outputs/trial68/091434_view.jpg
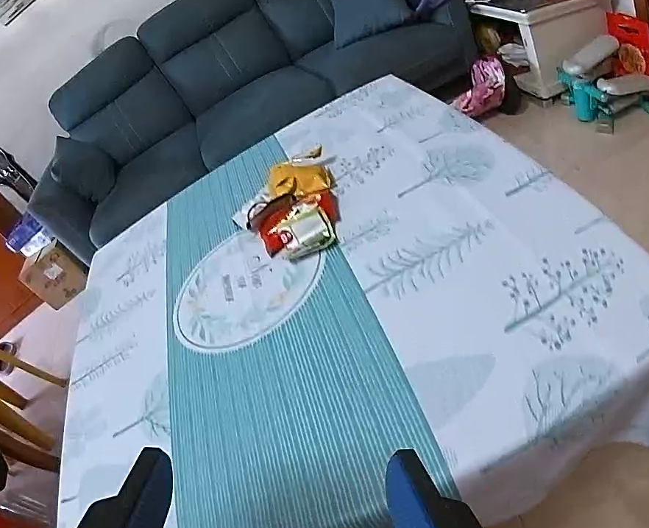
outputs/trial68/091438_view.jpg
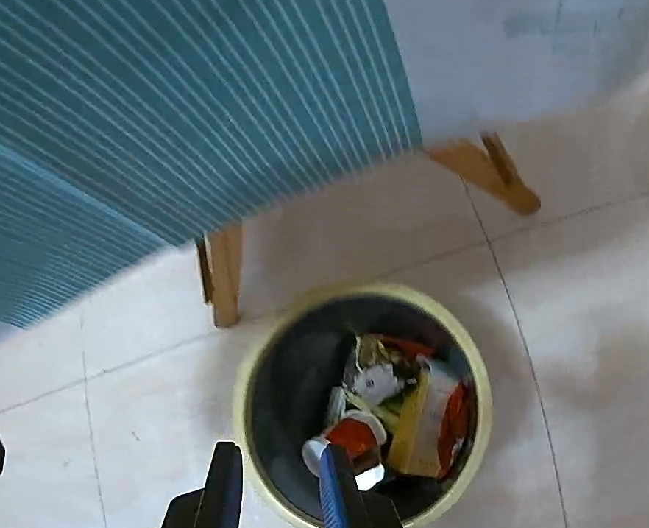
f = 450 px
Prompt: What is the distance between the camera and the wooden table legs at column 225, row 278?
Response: Approximately 62.1 cm.

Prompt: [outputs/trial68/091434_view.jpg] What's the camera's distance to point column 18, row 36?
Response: Approximately 183.7 cm.

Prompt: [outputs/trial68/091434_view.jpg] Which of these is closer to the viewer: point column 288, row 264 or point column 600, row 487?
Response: Point column 288, row 264.

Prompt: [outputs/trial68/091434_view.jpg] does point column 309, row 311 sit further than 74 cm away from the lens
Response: No.

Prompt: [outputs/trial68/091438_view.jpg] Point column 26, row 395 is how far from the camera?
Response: Approximately 87.6 cm.

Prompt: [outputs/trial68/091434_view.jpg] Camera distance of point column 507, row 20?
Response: Approximately 160.0 cm.

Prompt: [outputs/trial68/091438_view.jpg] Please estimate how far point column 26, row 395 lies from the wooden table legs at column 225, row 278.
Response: Approximately 68.2 cm.

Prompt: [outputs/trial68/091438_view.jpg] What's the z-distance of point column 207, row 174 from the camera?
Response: Approximately 17.9 cm.

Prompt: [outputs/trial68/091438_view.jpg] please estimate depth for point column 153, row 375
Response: Approximately 77.9 cm.

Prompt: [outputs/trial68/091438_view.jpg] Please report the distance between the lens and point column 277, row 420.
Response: Approximately 48.9 cm.

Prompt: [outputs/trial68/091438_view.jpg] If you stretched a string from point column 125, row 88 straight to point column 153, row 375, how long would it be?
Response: Approximately 75.1 cm.

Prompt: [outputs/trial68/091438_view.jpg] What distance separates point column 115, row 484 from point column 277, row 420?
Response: Approximately 48.9 cm.

